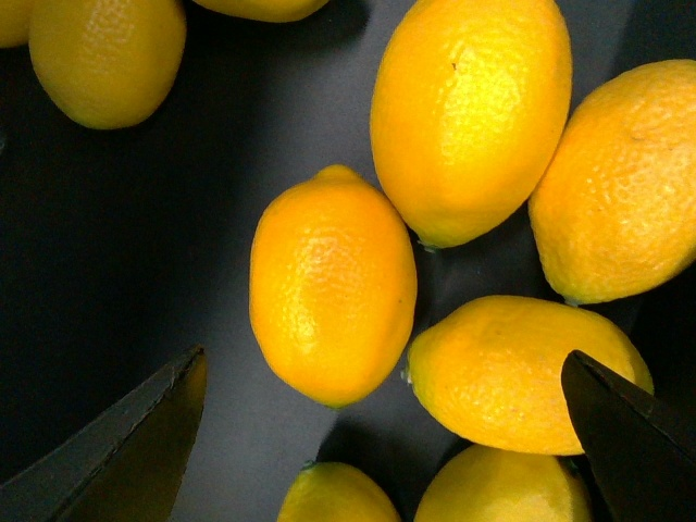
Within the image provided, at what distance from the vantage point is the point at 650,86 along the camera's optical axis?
0.123 metres

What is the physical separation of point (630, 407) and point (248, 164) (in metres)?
0.172

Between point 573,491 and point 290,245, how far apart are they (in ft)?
0.403

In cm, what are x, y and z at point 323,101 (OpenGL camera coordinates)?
(-1.1, 7.3, -19.0)

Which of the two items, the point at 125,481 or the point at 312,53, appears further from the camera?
the point at 312,53

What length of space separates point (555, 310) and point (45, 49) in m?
0.216

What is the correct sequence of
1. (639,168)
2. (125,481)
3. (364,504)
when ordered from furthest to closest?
(364,504) > (639,168) > (125,481)

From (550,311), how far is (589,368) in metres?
0.057

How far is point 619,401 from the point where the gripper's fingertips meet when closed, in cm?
4.8

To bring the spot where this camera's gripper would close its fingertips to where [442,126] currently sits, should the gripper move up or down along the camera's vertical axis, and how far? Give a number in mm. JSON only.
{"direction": "up", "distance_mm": 62}

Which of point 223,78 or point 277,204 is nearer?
point 277,204

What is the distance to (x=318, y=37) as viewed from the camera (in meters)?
0.190

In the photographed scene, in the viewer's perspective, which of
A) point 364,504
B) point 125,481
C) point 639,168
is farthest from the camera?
point 364,504

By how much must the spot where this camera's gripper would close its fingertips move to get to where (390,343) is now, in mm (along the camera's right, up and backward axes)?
(6, -3, -45)

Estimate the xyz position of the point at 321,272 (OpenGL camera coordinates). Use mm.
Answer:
(-8, -2, -133)

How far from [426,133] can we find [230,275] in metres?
0.120

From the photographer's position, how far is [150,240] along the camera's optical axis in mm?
213

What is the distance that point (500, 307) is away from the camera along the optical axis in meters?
0.150

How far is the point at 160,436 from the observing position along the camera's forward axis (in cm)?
7.8

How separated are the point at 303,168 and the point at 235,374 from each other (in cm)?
10.1

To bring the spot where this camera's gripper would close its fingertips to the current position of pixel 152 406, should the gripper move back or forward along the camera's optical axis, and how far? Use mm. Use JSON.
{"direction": "back", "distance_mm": 25}

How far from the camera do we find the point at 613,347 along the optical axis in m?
0.137

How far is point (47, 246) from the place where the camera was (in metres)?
0.227

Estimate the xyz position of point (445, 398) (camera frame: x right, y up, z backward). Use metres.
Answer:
(0.032, -0.044, -0.144)

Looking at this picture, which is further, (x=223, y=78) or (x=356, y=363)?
(x=223, y=78)

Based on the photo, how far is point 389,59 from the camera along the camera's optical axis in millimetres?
131

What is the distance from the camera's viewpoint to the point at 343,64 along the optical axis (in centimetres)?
18.7
